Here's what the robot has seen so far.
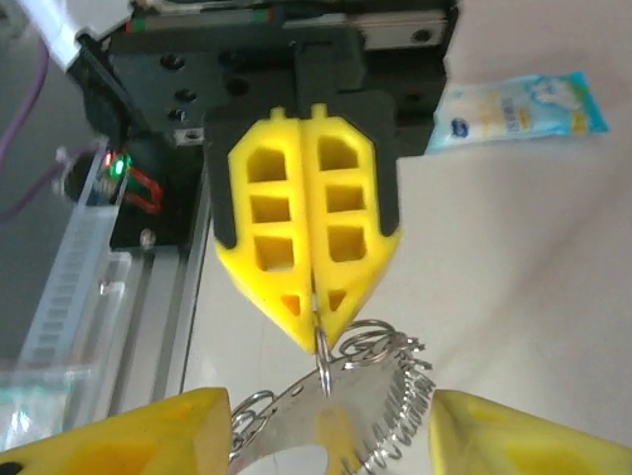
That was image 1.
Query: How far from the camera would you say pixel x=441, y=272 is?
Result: 38.3 cm.
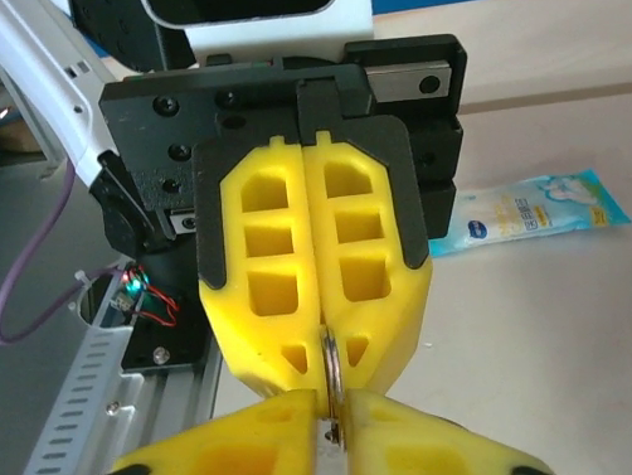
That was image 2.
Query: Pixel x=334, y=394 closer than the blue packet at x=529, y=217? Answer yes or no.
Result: Yes.
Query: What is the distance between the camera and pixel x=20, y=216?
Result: 61.1 cm.
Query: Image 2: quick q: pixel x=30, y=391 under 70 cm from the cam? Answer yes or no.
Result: Yes.
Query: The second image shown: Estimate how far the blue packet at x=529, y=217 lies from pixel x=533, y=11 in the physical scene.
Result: 31.9 cm.
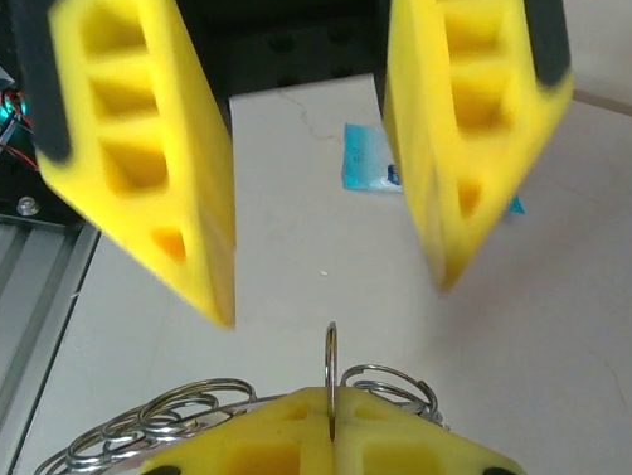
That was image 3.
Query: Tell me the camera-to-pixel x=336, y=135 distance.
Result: 48.7 cm.
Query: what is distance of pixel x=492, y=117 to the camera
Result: 8.9 cm.
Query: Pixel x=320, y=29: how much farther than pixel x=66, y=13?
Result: 4.3 cm.
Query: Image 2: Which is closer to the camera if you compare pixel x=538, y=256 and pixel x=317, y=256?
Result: Pixel x=317, y=256.
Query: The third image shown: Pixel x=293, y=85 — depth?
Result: 13.8 cm.
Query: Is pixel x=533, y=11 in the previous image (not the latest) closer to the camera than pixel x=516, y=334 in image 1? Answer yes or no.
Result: No.
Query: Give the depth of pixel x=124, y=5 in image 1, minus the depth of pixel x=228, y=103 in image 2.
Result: 21.6 cm.
